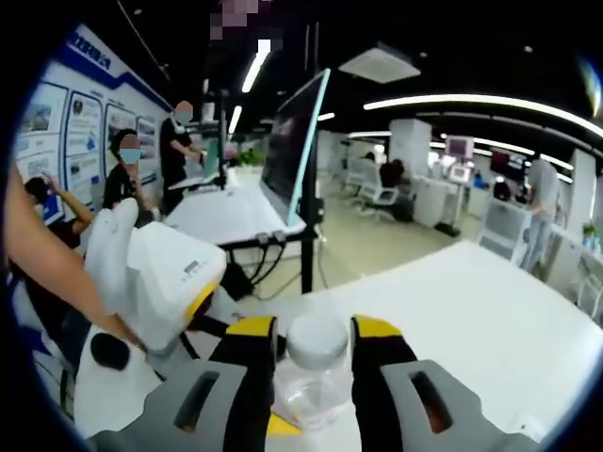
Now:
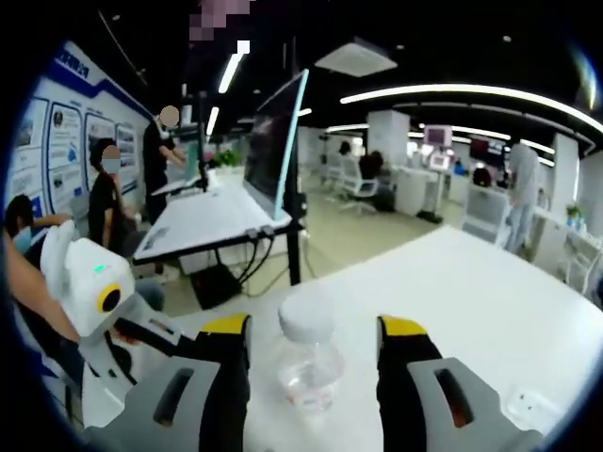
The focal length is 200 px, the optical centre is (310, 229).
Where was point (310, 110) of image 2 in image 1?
[333, 115]
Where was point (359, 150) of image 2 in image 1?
[380, 157]
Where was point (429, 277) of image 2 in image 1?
[442, 294]
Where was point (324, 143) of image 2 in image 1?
[346, 148]
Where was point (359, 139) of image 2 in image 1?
[381, 147]
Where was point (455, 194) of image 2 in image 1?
[474, 207]
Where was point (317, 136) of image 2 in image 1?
[339, 140]
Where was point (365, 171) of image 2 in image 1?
[385, 179]
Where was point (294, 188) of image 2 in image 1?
[311, 193]
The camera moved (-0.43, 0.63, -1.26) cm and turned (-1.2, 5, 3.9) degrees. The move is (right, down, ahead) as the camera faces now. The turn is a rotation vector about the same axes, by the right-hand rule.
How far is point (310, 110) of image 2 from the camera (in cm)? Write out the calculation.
Same point in image 1: (333, 115)
Lens distortion: too large to triangulate
Depth ≈ 480.3 cm
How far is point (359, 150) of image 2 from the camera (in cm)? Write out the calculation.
Same point in image 1: (380, 157)
Lens distortion: too large to triangulate
Depth ≈ 505.3 cm
